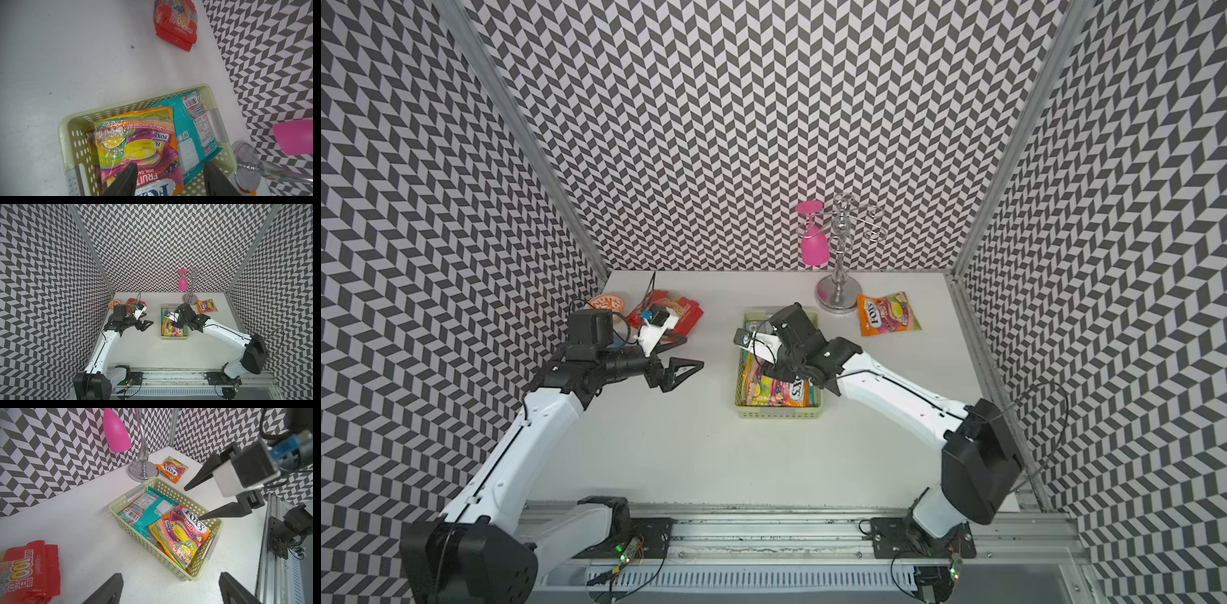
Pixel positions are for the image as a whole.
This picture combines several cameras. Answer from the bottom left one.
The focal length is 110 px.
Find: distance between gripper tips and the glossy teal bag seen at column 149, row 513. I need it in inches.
From the end effector fingertips to the glossy teal bag seen at column 149, row 513 it is 10.2 in.

